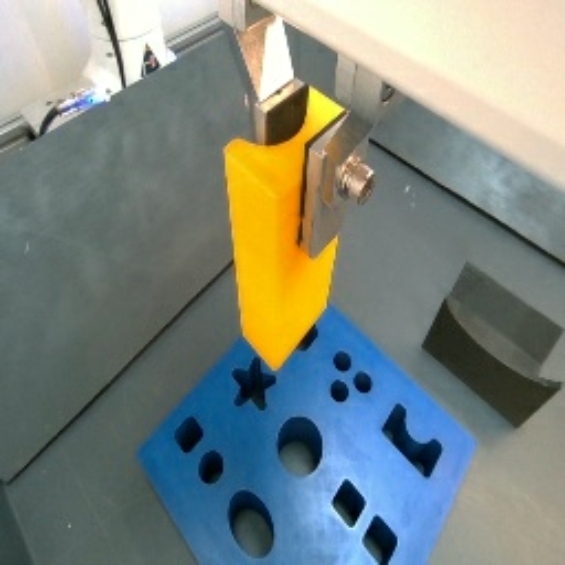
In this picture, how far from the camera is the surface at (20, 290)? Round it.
about 47 centimeters

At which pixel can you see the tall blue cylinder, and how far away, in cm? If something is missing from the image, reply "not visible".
not visible

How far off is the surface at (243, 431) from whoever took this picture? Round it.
about 33 centimeters

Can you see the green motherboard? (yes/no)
no

